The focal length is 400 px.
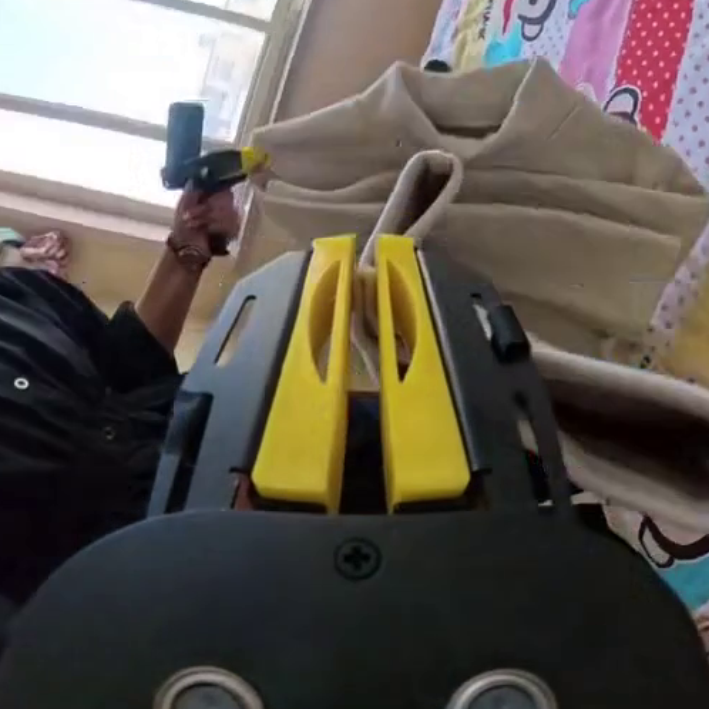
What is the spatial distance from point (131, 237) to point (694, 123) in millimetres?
1266

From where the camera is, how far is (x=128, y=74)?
2.796 ft

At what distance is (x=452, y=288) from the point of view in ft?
0.307

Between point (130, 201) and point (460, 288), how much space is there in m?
1.275

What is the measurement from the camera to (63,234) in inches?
38.13

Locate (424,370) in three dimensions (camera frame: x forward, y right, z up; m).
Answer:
(0.080, 0.014, -0.004)

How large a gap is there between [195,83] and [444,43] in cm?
78.0

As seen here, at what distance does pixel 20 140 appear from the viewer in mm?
845

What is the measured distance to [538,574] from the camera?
51mm

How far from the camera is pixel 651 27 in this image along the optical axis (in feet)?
0.802

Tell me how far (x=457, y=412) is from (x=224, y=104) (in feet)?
4.130

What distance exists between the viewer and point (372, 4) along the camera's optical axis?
2.547ft

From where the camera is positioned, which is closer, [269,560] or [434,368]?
[269,560]

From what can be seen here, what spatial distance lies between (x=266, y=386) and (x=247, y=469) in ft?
0.055

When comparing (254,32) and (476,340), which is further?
(254,32)

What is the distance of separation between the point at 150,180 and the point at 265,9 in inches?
25.51

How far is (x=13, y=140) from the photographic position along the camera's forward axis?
0.835 m

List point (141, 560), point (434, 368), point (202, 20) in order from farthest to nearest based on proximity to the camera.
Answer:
point (202, 20)
point (434, 368)
point (141, 560)

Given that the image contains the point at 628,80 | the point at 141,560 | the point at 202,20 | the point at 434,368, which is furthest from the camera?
the point at 202,20

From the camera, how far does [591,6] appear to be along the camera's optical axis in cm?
30.5

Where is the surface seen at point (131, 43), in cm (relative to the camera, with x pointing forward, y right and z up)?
(79.6, -66.6, 85.4)

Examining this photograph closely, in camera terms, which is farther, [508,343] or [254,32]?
[254,32]

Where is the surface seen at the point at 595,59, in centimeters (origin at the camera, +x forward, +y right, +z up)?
(32.0, 28.8, 31.9)
